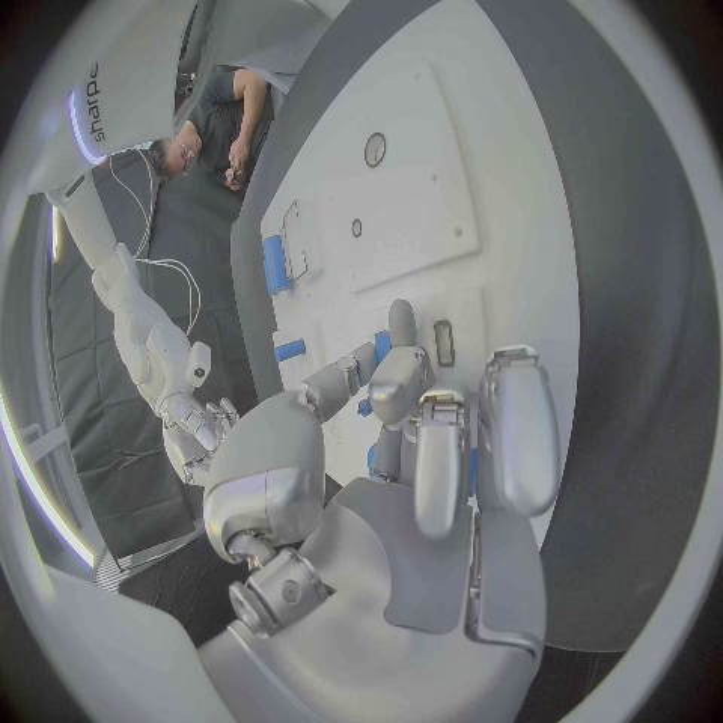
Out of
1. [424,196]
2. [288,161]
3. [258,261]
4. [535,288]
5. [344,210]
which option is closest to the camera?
[535,288]

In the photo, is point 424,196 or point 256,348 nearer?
point 424,196

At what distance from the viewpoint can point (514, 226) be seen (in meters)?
0.081

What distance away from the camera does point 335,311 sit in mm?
208

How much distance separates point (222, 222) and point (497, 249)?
54.84 inches

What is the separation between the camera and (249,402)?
0.984 metres

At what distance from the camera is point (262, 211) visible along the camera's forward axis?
1.051 feet

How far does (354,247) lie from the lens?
0.160m

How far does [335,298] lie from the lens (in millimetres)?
203

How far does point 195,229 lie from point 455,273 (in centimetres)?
135.5

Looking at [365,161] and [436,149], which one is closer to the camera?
[436,149]

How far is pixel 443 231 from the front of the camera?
10.5 cm

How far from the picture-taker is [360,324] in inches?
7.08

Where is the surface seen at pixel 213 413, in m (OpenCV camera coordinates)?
(-0.224, 0.060, 0.254)

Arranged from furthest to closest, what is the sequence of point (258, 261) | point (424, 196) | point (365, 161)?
point (258, 261) → point (365, 161) → point (424, 196)

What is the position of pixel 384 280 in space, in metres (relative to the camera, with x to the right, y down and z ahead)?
(0.016, -0.049, 0.146)

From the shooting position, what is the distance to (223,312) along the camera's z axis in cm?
88.7

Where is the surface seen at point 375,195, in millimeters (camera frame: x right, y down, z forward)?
(9, -100, 132)

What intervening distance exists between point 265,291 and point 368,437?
31.1cm

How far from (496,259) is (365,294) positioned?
0.348 ft

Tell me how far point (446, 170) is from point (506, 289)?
0.065 meters

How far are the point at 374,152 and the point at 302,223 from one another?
9.7cm

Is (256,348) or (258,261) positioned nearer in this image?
(258,261)
